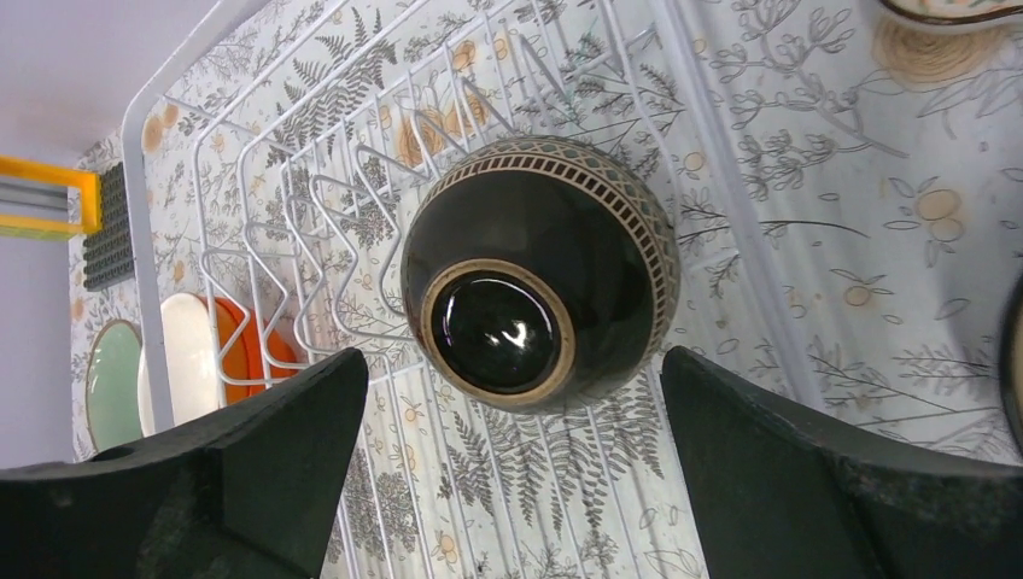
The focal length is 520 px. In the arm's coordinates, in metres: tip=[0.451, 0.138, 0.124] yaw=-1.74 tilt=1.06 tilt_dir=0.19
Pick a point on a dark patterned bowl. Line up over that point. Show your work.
Dark patterned bowl: pixel (542, 259)
Spot straight below the gripper: (546, 357)
Offset right in the picture ≈ 0.002 m
Offset up in the picture ≈ 0.030 m
Picture right, in the arm's axes = (cos(yaw), sin(yaw)) = (cos(-1.74), sin(-1.74)) = (-0.168, -0.986)
Picture up, in the arm's axes = (-sin(yaw), cos(yaw)) = (0.986, -0.168)
Move = offset right × picture right + offset up × picture up = 0.002 × (-0.168, -0.986) + 0.030 × (0.986, -0.168) = (0.029, -0.007) m
Target = tip + move = (0.451, 0.138) + (0.029, -0.007) = (0.480, 0.131) m
Length of the move = √(0.029² + (-0.007)²) = 0.030 m
Lined up to begin with (within 0.02 m)? 0.030 ≥ 0.02, so no
